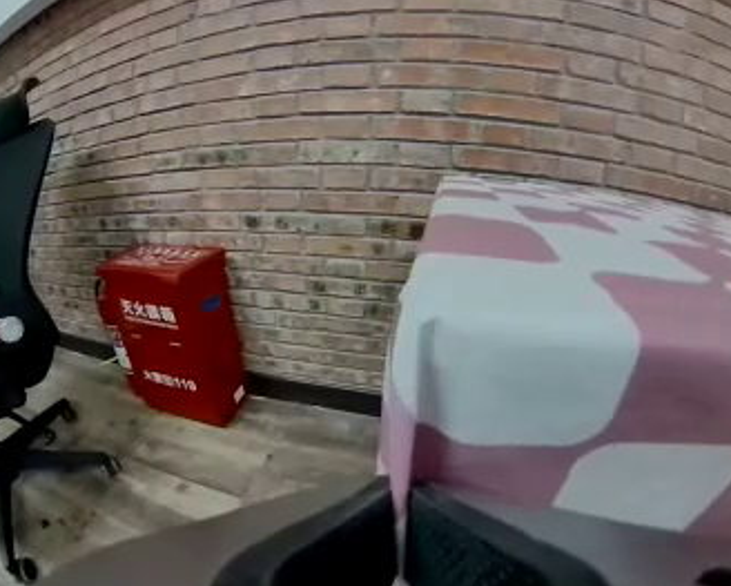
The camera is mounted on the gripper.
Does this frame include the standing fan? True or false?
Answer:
false
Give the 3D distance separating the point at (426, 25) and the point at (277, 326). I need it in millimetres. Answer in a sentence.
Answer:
Going straight from the point at (426, 25) to the point at (277, 326) covers 908mm.
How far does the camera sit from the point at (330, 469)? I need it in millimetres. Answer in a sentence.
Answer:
In this image, the depth of the point at (330, 469) is roughly 893mm.
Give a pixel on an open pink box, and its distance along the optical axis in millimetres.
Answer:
I can't spot any open pink box.
